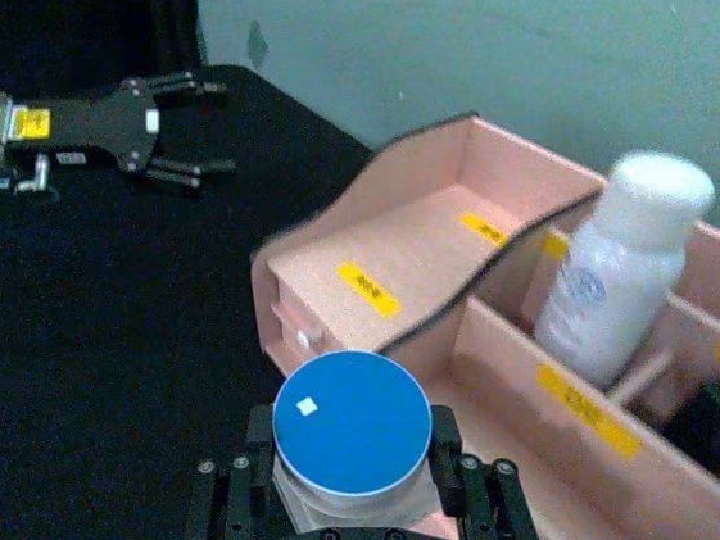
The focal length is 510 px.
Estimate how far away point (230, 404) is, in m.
0.34
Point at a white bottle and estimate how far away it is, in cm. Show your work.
Position in the image: (620, 268)
Opposite edges: (564, 363), (682, 159)
Size in the image = √((682 - 564)² + (363 - 159)²) = 236 px
Actual size ≈ 10.2 cm
Distance from the camera = focal length · actual size / size in the image = 510 · 10.2 / 236 = 22.0 cm
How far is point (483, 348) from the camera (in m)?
0.27
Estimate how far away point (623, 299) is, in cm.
20.7
